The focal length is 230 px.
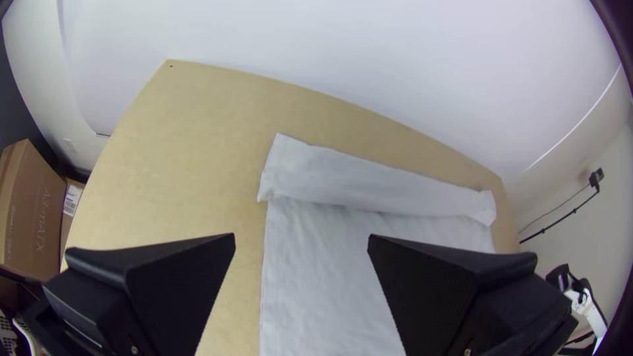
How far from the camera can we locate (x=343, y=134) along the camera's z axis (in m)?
0.442

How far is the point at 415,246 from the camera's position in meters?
0.074

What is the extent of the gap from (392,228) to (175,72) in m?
0.524

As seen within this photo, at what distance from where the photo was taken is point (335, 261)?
0.306m

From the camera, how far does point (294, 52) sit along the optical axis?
0.417 m

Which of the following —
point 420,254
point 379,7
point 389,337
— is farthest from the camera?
point 379,7

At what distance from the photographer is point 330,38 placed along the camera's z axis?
387mm

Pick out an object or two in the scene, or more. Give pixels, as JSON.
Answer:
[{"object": "plug", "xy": [597, 176]}]

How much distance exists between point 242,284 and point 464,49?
2.034ft

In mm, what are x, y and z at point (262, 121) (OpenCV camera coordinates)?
(-69, -104, 389)

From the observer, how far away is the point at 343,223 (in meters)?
0.341

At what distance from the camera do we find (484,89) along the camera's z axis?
16.85 inches

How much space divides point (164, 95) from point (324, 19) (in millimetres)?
332

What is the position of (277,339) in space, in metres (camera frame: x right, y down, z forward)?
(-0.030, 0.195, 0.229)

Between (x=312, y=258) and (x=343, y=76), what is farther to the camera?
(x=343, y=76)

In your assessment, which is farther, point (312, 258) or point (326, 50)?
point (326, 50)

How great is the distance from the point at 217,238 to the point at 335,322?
254 mm

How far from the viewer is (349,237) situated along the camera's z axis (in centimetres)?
33.2
